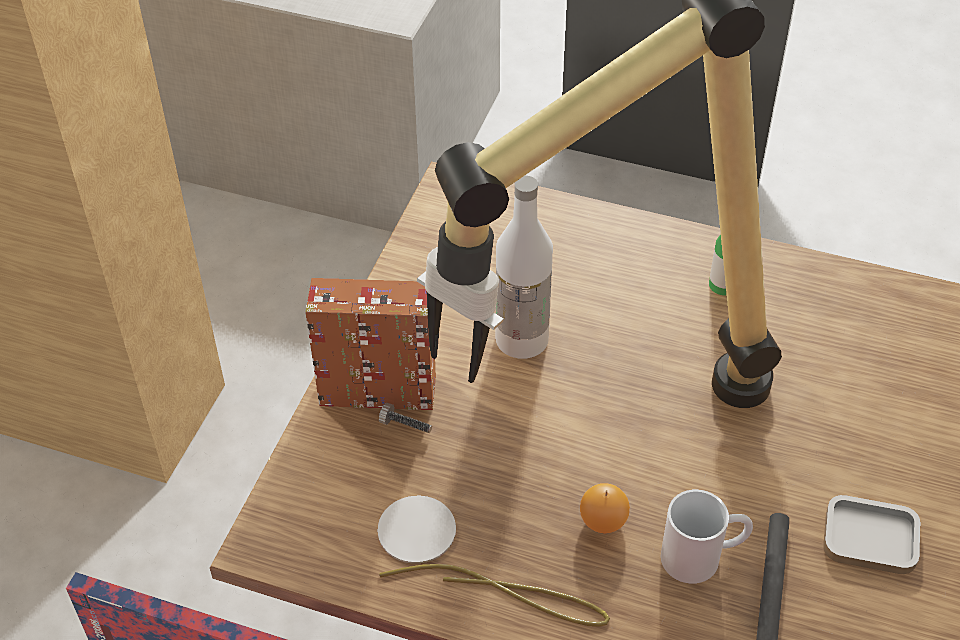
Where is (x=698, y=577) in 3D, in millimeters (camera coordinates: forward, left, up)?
(1729, -270, -318)

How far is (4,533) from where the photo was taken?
272.0 cm

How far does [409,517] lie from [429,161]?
58.07 inches

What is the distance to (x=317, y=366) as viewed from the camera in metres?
1.861

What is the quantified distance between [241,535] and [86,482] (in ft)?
3.674

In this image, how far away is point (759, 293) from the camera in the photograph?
69.46 inches

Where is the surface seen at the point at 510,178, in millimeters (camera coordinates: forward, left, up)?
(1471, -32, 149)

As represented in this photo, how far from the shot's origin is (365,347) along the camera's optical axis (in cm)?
182.7

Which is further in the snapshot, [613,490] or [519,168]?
[613,490]

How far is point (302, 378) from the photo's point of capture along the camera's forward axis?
2.973 m

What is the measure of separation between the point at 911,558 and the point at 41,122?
1383mm

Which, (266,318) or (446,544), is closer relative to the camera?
(446,544)

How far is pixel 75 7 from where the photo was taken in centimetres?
206.0

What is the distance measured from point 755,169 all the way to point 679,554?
47.3 centimetres

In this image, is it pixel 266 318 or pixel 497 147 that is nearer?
pixel 497 147

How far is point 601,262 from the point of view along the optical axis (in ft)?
6.906

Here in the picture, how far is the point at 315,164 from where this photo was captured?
3178mm

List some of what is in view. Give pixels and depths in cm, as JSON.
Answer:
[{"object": "bottle", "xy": [524, 277], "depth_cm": 185.6}, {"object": "box", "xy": [370, 343], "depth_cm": 182.0}]
